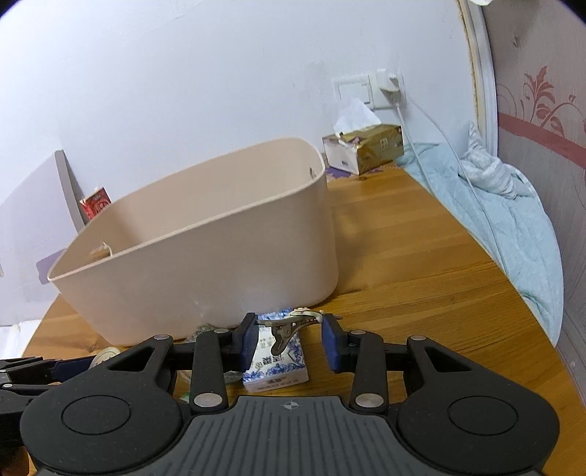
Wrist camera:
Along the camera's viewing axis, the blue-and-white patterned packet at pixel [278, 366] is 0.182 m out.
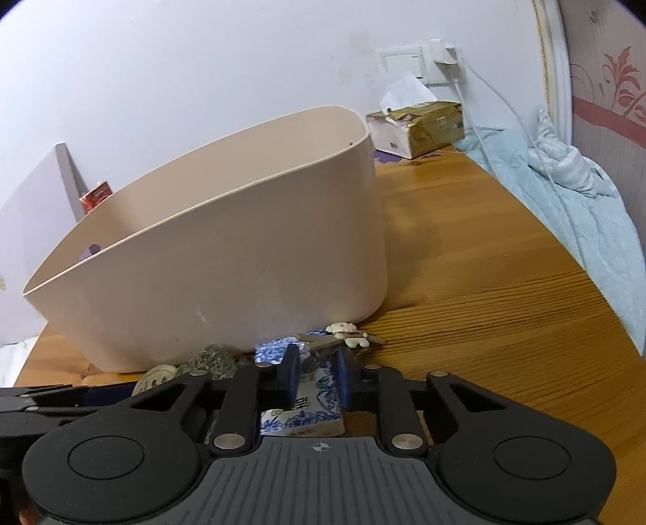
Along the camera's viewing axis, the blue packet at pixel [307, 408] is 0.143 m out.
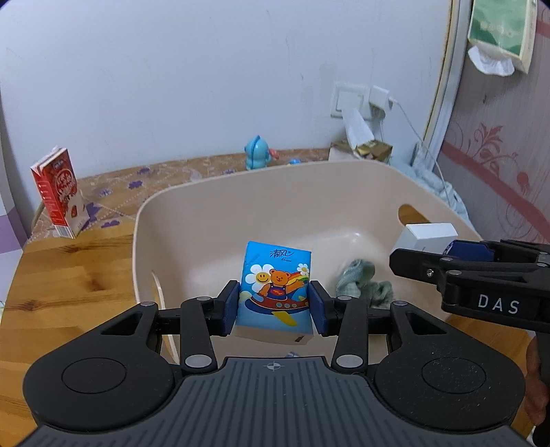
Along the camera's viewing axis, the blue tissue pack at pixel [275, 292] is 0.143 m out.
